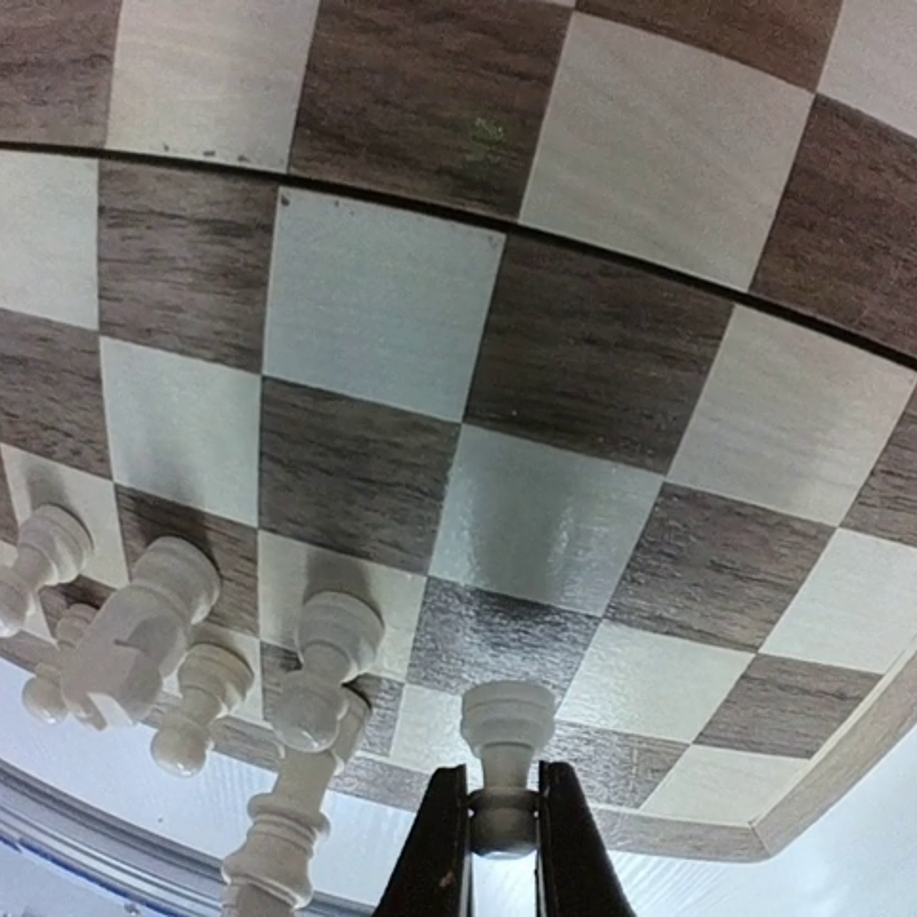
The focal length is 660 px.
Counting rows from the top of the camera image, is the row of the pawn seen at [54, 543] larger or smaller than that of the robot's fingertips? Smaller.
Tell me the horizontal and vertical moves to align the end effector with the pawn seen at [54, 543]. 88 millimeters left; 26 millimeters up.
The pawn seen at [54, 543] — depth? 107 millimeters.
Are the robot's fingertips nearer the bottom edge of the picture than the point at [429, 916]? No.
